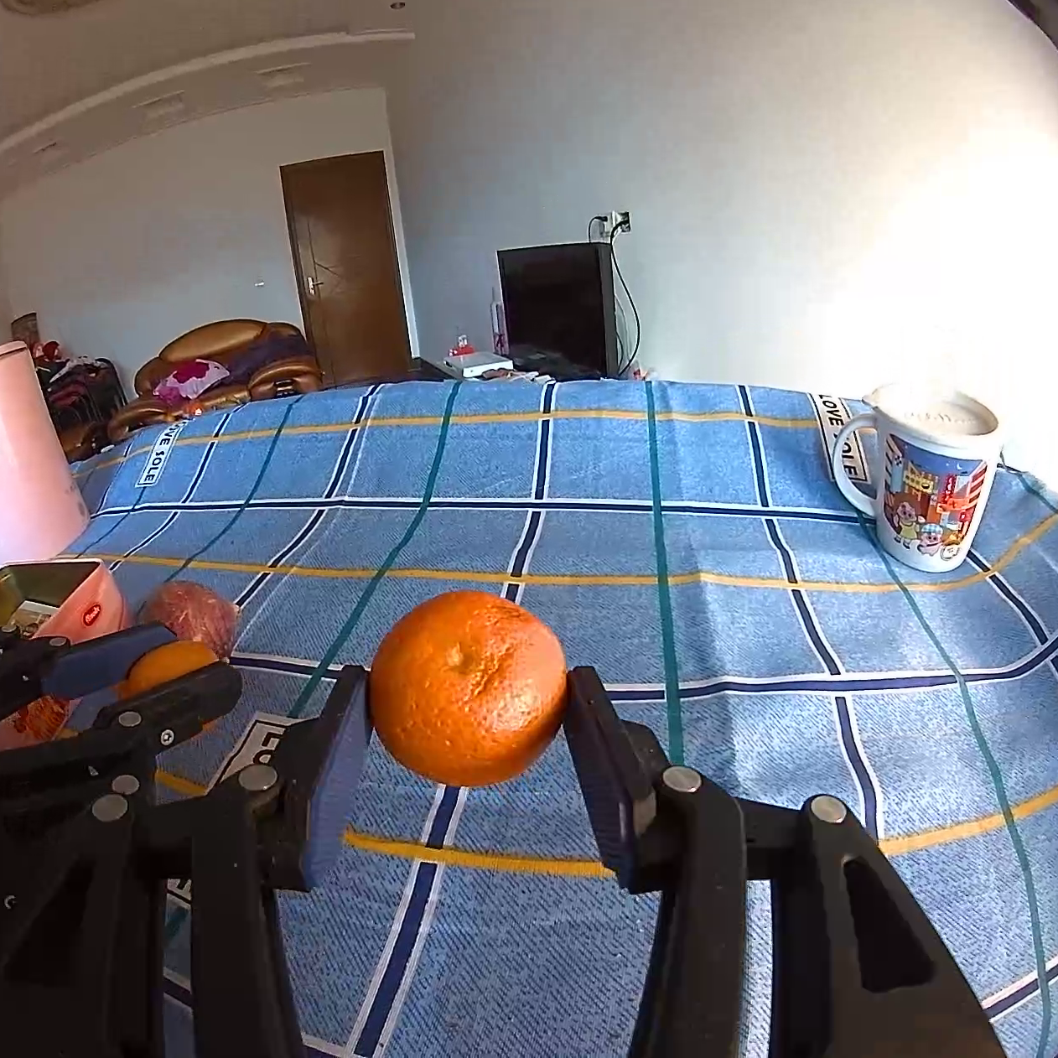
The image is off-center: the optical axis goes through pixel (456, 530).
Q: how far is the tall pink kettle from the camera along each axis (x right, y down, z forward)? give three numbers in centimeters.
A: -41.9, -4.0, 35.3
